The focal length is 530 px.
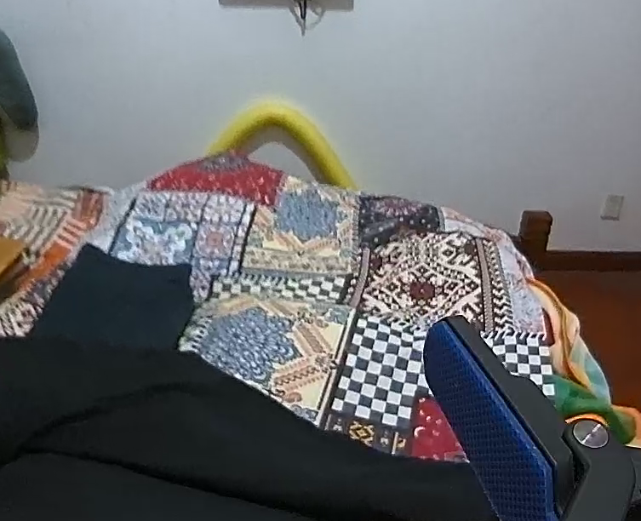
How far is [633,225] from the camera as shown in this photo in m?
1.818

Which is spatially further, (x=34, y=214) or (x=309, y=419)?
(x=34, y=214)

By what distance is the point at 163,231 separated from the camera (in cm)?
84.6

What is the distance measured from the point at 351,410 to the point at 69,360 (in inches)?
11.64

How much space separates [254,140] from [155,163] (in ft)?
1.209

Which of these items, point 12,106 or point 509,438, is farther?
point 12,106

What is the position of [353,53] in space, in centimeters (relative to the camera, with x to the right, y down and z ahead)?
(12.0, -62.9, 153.9)

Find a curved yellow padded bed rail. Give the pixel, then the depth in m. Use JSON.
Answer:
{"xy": [290, 123], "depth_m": 1.625}

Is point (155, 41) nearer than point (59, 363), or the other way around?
point (59, 363)

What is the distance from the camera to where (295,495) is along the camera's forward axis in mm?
386

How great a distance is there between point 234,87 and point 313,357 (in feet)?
4.101

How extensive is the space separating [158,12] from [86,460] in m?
1.488

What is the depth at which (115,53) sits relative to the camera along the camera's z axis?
5.060 ft

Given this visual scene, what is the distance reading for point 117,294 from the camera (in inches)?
27.30

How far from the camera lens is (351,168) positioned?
1.729m

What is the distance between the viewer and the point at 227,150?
5.487ft

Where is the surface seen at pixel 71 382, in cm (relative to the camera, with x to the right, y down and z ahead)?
(-23.2, 12.5, 45.8)

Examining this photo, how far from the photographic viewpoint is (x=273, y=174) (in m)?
0.977
